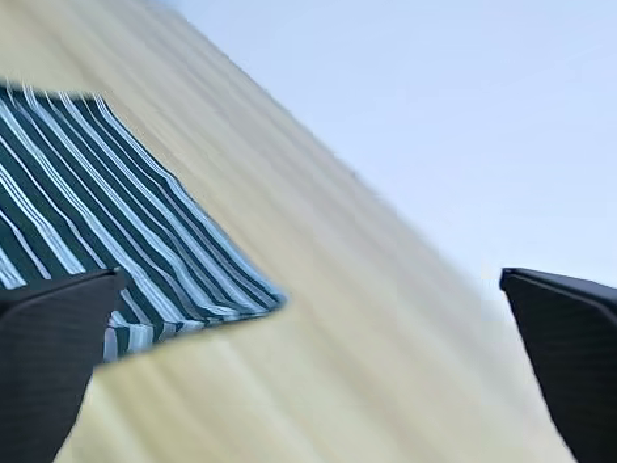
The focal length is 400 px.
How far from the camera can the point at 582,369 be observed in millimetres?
68

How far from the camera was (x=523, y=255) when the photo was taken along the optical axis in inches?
26.51

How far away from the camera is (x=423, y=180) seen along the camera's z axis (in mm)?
746

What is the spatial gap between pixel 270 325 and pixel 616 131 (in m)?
0.605

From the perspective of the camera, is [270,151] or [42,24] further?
[270,151]

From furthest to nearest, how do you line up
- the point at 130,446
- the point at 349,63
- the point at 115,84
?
1. the point at 349,63
2. the point at 115,84
3. the point at 130,446

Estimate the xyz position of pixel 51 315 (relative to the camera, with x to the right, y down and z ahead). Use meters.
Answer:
(-0.044, 0.014, 0.068)

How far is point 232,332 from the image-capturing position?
0.911 ft

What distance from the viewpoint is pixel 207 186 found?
1.363 feet

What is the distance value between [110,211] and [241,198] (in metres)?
0.162

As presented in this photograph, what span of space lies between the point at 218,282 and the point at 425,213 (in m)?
0.535

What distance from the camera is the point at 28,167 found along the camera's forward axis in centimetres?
28.0

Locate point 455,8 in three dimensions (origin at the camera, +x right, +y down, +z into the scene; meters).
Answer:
(0.251, -0.380, 0.688)

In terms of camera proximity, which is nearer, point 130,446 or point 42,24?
point 130,446

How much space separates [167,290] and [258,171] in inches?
11.30

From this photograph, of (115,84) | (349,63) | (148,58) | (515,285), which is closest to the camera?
(515,285)

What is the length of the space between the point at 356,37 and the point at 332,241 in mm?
487

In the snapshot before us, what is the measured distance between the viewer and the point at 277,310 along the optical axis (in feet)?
1.073

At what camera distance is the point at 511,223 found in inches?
26.60

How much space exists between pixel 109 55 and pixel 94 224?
1.166ft

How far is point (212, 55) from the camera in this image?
0.869m

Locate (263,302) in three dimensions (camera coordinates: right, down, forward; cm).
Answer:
(-3.6, 5.8, 32.3)

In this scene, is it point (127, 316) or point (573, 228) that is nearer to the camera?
point (127, 316)
